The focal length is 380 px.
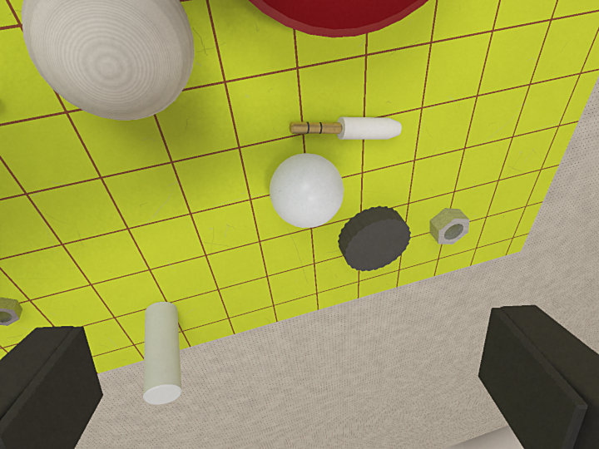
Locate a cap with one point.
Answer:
[373, 239]

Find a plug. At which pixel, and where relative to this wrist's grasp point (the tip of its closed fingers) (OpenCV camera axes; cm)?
(351,128), offset (3.1, -8.7, 11.5)

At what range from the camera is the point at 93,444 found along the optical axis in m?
1.99

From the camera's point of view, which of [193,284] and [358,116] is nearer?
[358,116]

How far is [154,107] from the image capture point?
5.66 inches

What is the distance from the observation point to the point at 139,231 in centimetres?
23.5

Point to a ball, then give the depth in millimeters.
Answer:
(111, 52), 121 millimeters

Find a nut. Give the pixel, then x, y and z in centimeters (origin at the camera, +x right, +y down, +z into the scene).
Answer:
(9, 311), at (-17.8, 5.3, 23.6)

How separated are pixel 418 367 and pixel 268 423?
1.03 meters

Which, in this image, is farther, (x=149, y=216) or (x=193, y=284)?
(x=193, y=284)

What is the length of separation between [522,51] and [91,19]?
0.23 meters

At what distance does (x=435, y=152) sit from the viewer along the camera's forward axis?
0.852 ft

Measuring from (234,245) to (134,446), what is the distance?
238.4cm

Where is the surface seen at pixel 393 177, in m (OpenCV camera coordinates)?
(0.065, -0.032, 0.264)

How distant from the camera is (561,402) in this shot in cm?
7.3

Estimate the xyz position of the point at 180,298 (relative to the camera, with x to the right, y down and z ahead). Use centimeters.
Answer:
(-8.7, 5.4, 28.3)

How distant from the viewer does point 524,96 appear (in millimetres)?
250

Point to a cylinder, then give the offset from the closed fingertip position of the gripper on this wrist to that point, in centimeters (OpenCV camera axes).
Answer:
(161, 354), offset (-8.6, 5.0, 14.7)

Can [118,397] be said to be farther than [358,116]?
Yes

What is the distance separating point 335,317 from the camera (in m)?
1.85

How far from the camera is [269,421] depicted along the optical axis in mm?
2405

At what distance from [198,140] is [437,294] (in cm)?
196.7
